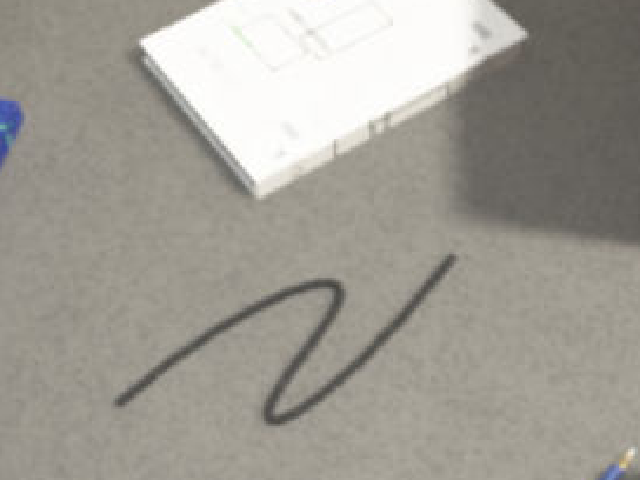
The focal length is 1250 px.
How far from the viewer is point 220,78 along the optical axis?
94.3 cm

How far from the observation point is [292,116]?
920 mm

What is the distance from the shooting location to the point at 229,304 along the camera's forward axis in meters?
0.851

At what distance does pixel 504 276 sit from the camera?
0.863m

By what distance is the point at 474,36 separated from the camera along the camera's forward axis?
37.97 inches

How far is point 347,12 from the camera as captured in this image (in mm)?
981

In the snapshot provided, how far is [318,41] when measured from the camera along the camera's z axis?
0.964 meters

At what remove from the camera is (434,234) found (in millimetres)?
884
